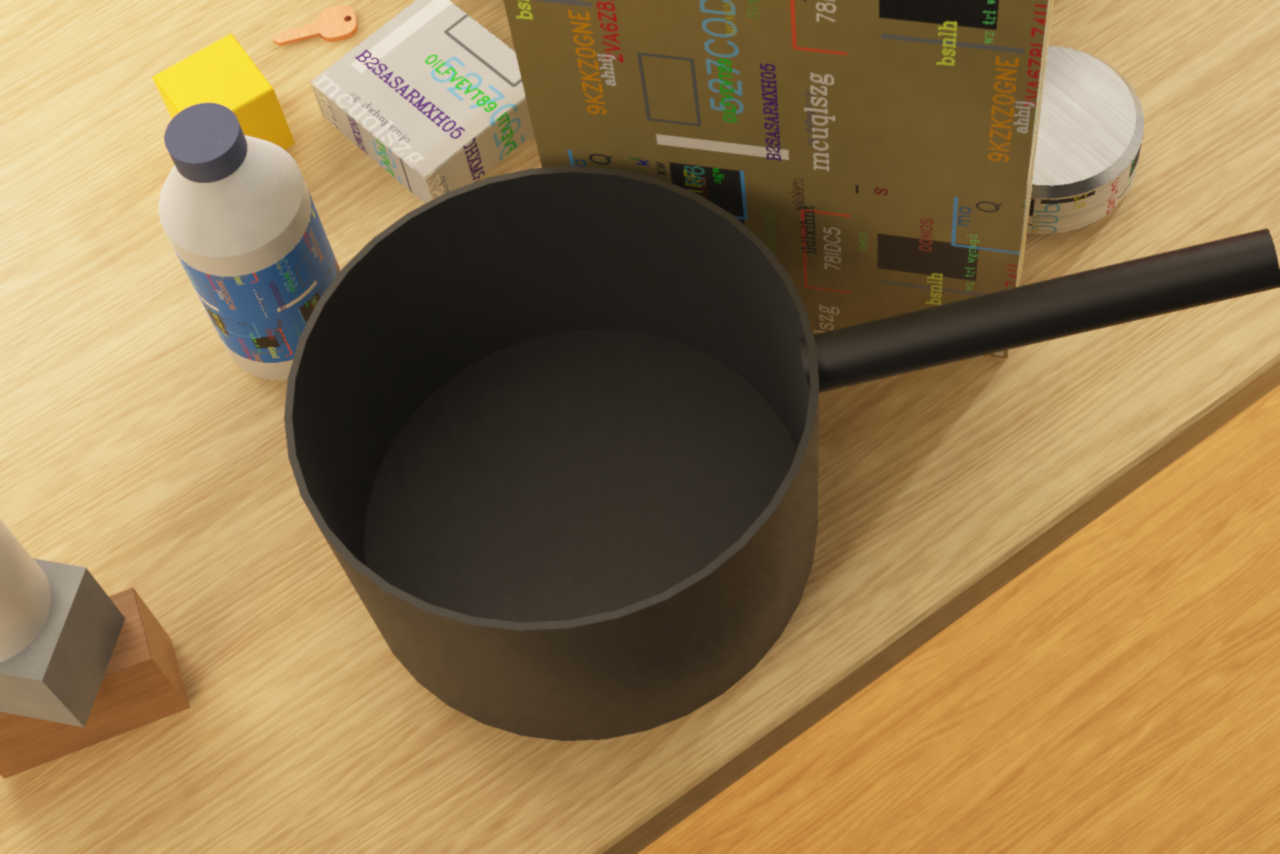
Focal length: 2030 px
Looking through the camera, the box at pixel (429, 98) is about 0.94 meters away.
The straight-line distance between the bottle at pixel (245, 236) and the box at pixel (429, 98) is 0.16 meters.
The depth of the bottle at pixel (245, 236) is 0.82 meters.
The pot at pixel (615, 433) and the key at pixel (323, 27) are 0.28 meters apart.
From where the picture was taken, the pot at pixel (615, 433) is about 0.87 meters away.
